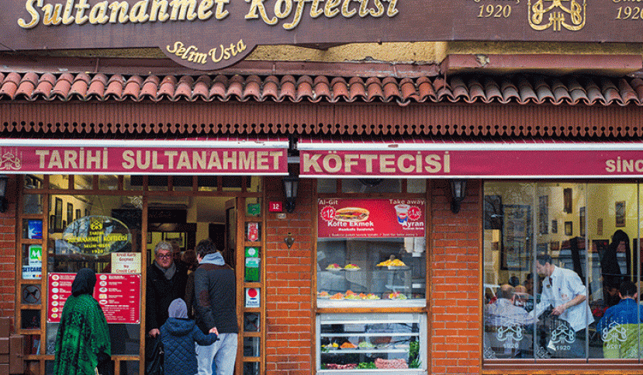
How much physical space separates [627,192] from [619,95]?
1.35 meters

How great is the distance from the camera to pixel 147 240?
32.5ft

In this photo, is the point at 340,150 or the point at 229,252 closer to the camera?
the point at 340,150

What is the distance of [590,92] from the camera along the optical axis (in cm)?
907

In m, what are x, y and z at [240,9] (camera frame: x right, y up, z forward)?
(-0.91, 2.02, 9.23)

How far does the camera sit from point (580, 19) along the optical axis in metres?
8.97

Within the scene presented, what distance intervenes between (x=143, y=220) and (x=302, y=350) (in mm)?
2462

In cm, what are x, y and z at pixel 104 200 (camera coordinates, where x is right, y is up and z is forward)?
(-261, -16, 979)

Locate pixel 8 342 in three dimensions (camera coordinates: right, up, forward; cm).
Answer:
(-352, -174, 921)

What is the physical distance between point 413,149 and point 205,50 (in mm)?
2630

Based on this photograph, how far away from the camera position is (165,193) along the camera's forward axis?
32.1 feet

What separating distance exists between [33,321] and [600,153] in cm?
688

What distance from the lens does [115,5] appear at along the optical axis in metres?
9.30

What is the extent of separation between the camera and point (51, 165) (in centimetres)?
892

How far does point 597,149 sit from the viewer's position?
8.83 m

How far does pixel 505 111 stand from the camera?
29.6 feet

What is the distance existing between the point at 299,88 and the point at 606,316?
4.61 m

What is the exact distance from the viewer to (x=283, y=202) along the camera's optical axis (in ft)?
31.3

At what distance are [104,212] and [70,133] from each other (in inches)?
40.8
